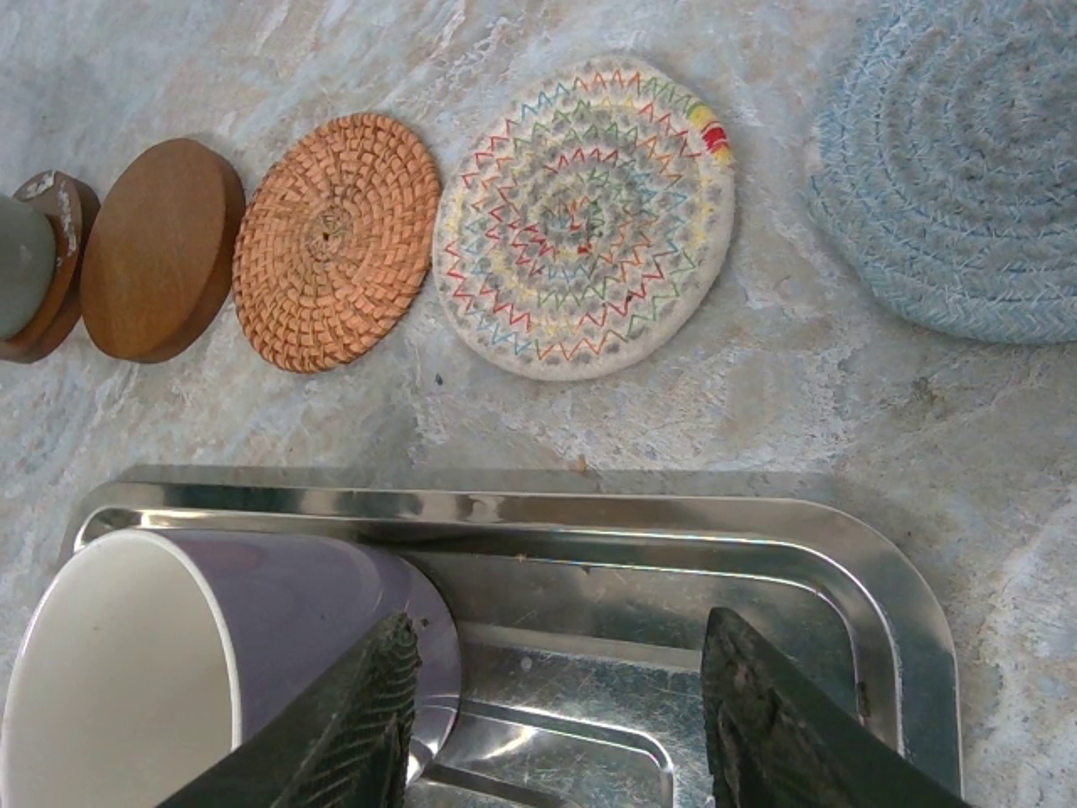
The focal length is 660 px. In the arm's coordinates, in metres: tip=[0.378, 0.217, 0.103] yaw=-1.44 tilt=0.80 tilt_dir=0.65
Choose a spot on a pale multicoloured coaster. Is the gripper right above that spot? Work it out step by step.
Pale multicoloured coaster: pixel (584, 214)
Where the gripper would land: (716, 601)
Gap right in the picture: about -0.032 m
Gap up in the picture: about 0.117 m
Picture right, in the arm's axes = (cos(yaw), sin(yaw)) = (cos(-1.44), sin(-1.44)) = (0.130, -0.991)
Picture up, in the arm's axes = (-sin(yaw), cos(yaw)) = (0.991, 0.130)
Move = gap right * picture right + gap up * picture up = -0.032 * (0.130, -0.991) + 0.117 * (0.991, 0.130) = (0.112, 0.047) m
New position = tip + move = (0.378, 0.217) + (0.112, 0.047) = (0.490, 0.264) m
Distance to move = sqrt(0.112^2 + 0.047^2) = 0.121 m
Lined up (within 0.02 m)? 0.121 >= 0.02, so no
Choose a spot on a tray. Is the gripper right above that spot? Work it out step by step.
Tray: pixel (581, 598)
Where the gripper would land: (716, 601)
Gap right in the picture: about -0.039 m
Gap up in the picture: about 0.000 m
Picture right, in the arm's axes = (cos(yaw), sin(yaw)) = (cos(-1.44), sin(-1.44)) = (0.130, -0.991)
Picture up, in the arm's axes = (-sin(yaw), cos(yaw)) = (0.991, 0.130)
Move = gap right * picture right + gap up * picture up = -0.039 * (0.130, -0.991) + 0.000 * (0.991, 0.130) = (-0.005, 0.039) m
New position = tip + move = (0.378, 0.217) + (-0.005, 0.039) = (0.373, 0.256) m
Distance to move = sqrt((-0.005)^2 + 0.039^2) = 0.039 m
Lined up (within 0.02 m)? 0.039 >= 0.02, so no
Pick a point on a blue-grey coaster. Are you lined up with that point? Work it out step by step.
Blue-grey coaster: pixel (944, 164)
Where the gripper would land: (716, 601)
Gap right in the picture: about 0.066 m
Gap up in the picture: about 0.107 m
Picture right, in the arm's axes = (cos(yaw), sin(yaw)) = (cos(-1.44), sin(-1.44)) = (0.130, -0.991)
Picture up, in the arm's axes = (-sin(yaw), cos(yaw)) = (0.991, 0.130)
Move = gap right * picture right + gap up * picture up = 0.066 * (0.130, -0.991) + 0.107 * (0.991, 0.130) = (0.115, -0.051) m
New position = tip + move = (0.378, 0.217) + (0.115, -0.051) = (0.493, 0.166) m
Distance to move = sqrt(0.115^2 + (-0.051)^2) = 0.126 m
Lined up (within 0.02 m)? 0.126 >= 0.02, so no
